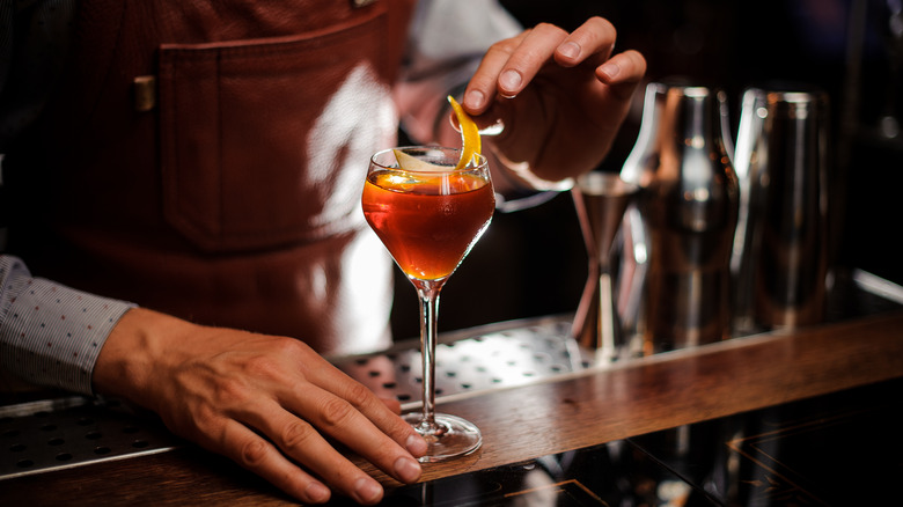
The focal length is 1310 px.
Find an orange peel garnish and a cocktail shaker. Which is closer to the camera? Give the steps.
Orange peel garnish: at (465, 134), depth ≈ 70.8 cm
Cocktail shaker: at (683, 215), depth ≈ 84.5 cm
Comparison: 70.8 < 84.5
Closer: orange peel garnish
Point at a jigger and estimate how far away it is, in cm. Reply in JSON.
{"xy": [599, 241], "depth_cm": 84.2}
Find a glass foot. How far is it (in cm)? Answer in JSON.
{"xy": [446, 436], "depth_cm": 70.5}
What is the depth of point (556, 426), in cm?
73.0
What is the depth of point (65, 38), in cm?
79.4
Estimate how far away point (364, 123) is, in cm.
95.8
